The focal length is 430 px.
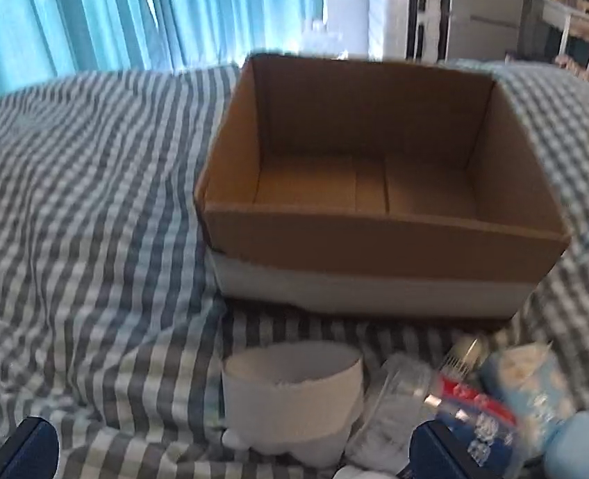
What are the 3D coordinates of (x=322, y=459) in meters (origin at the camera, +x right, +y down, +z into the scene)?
(0.017, 0.111, 0.198)

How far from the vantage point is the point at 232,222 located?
0.221 meters

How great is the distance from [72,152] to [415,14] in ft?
5.775

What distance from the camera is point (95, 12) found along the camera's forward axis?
4.412 ft

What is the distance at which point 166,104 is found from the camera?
0.512m

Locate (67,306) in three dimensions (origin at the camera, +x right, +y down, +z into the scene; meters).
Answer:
(-0.167, 0.046, 0.282)

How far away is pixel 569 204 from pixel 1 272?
52.1 centimetres

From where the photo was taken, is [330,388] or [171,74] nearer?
[330,388]

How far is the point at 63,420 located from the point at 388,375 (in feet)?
0.586

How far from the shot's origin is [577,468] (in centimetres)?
16.8

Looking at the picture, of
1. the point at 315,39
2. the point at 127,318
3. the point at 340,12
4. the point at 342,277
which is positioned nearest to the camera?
the point at 342,277

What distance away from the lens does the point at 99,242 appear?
32.4 cm

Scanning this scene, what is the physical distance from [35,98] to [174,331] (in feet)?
1.757

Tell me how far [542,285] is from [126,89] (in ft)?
1.902

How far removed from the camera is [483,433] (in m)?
0.177

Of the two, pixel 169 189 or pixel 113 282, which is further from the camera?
pixel 169 189

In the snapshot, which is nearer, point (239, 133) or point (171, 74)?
point (239, 133)

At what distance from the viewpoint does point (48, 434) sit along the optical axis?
8.6 centimetres

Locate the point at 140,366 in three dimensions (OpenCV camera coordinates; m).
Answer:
(-0.093, 0.076, 0.240)

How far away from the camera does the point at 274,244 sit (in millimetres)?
231

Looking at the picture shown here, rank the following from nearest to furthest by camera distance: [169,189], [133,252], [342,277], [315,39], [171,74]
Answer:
1. [342,277]
2. [133,252]
3. [169,189]
4. [171,74]
5. [315,39]

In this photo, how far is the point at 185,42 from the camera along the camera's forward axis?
220.1 cm

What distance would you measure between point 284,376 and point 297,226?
0.087m
